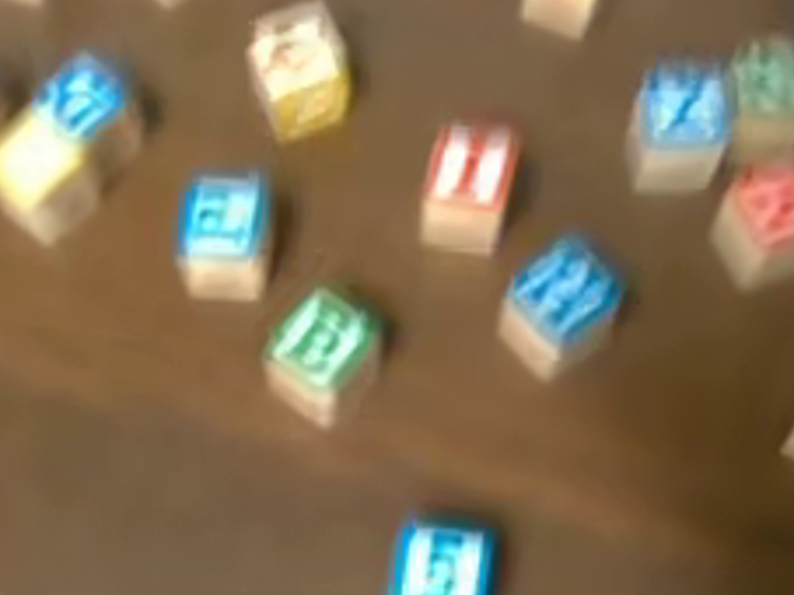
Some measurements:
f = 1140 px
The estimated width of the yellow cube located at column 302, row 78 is 3.7 centimeters.
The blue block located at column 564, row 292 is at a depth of 40.4 centimeters.
